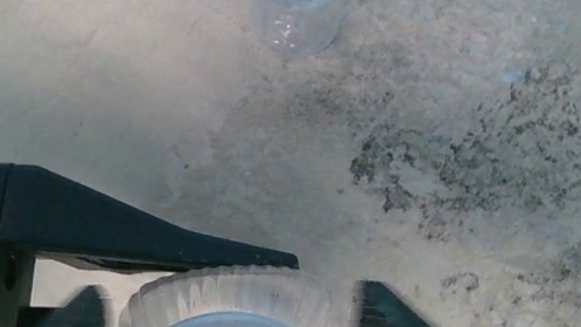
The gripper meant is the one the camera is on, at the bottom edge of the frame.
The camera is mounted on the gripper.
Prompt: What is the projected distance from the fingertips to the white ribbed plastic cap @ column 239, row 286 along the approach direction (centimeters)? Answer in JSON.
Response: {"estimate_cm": 3.0}

